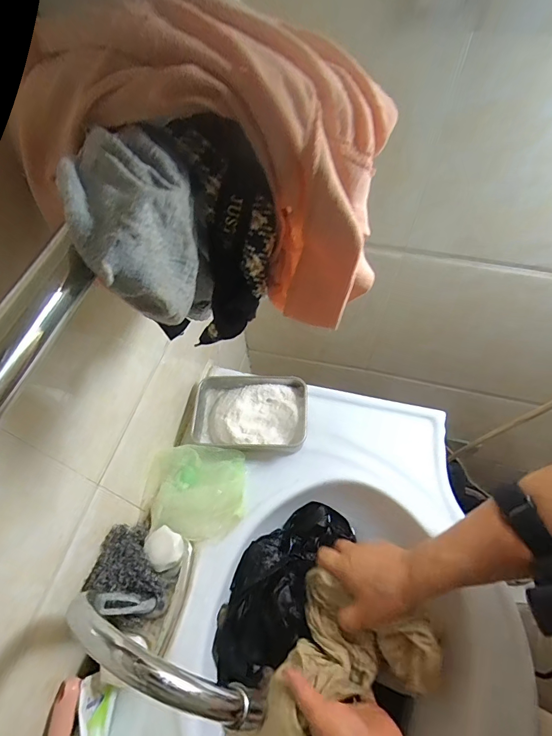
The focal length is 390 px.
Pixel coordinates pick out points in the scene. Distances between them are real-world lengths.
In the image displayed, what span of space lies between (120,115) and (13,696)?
419mm

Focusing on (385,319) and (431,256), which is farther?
(385,319)

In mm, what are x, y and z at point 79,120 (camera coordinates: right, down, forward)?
(-75, -94, 150)

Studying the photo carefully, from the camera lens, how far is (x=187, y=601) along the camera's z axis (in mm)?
440

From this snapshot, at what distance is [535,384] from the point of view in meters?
0.683

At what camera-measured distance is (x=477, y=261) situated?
49.9 centimetres

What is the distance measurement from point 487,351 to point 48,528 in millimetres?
651

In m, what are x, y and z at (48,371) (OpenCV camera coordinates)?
(-0.154, 0.002, 0.265)

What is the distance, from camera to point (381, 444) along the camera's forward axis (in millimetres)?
517

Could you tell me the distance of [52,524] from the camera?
0.308 metres

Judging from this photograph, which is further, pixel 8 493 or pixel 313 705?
pixel 313 705

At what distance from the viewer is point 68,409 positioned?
0.300 m

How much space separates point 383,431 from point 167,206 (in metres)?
0.454

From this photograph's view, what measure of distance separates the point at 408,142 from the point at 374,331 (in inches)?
13.08

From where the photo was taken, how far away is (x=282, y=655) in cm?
44.5

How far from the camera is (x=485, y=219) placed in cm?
44.6

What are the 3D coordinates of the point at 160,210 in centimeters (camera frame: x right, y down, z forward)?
(-4.0, -5.4, 13.6)

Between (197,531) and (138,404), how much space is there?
17.3 cm

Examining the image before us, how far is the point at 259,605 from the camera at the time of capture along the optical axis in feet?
1.512

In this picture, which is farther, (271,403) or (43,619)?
(271,403)

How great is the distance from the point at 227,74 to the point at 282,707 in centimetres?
48.2

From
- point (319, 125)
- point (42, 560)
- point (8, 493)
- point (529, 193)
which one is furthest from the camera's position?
point (529, 193)

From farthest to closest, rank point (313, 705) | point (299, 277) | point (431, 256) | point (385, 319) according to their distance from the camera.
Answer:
point (385, 319) → point (431, 256) → point (313, 705) → point (299, 277)
